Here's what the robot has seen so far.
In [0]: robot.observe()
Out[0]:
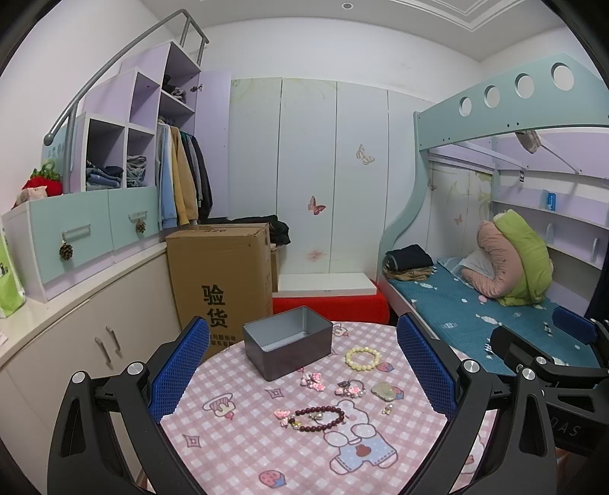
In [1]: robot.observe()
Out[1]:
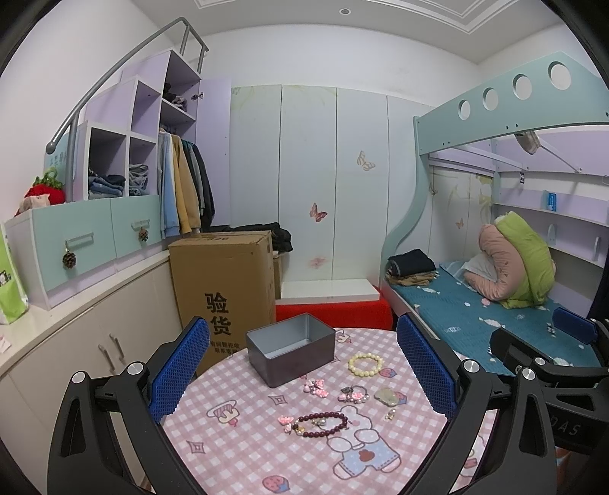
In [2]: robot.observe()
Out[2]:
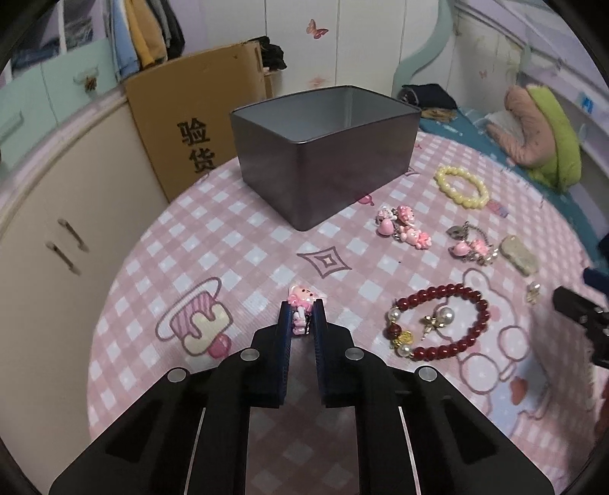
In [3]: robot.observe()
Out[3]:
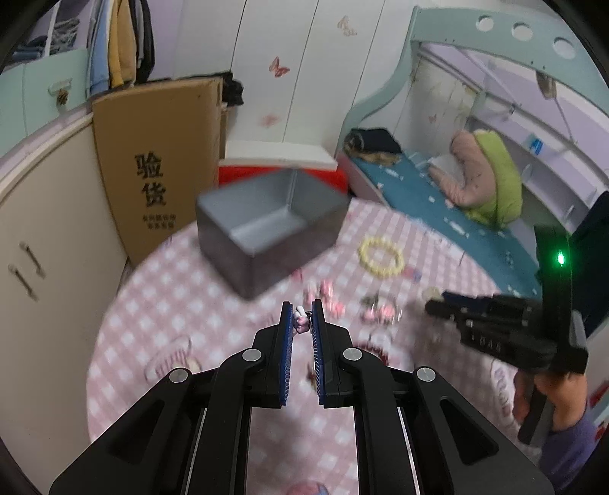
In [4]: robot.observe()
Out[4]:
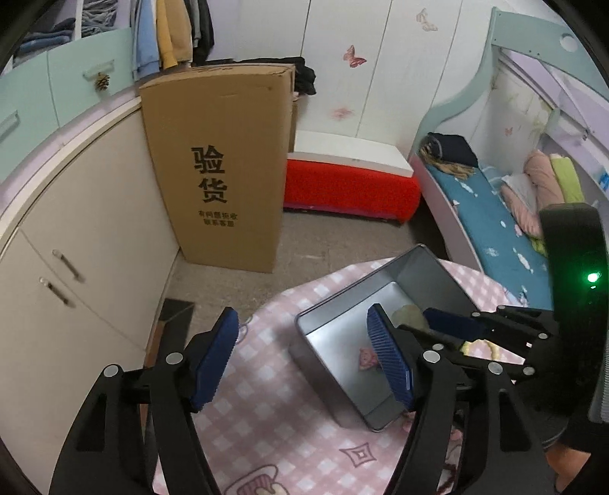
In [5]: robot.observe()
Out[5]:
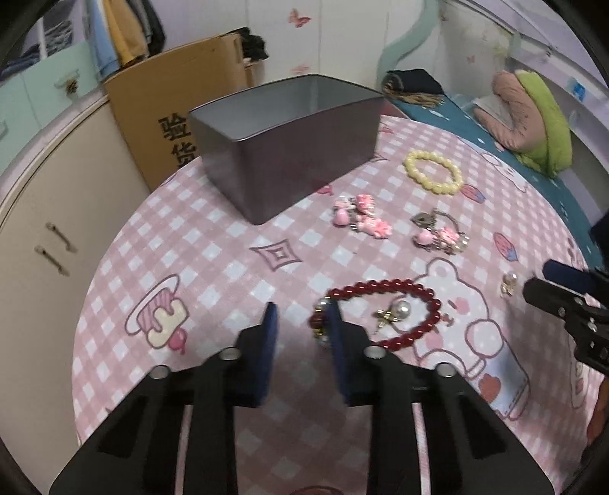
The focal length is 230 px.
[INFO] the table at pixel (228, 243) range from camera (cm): 16
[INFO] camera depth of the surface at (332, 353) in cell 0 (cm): 43
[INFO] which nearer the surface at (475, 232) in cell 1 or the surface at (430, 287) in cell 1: surface at (430, 287) in cell 1
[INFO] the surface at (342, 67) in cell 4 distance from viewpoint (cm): 96
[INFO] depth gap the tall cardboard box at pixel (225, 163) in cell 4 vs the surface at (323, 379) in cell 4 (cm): 53
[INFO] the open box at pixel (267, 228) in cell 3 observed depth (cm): 30
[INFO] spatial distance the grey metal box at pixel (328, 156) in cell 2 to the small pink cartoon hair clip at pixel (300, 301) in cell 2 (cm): 9
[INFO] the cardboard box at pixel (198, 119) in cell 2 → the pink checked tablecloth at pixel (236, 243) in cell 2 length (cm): 71
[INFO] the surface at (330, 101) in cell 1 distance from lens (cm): 147
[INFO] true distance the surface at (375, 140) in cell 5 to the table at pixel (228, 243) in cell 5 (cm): 16
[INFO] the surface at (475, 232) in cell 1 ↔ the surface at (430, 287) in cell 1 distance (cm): 85
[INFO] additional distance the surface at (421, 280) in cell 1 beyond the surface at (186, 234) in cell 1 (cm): 27
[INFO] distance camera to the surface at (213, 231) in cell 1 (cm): 154
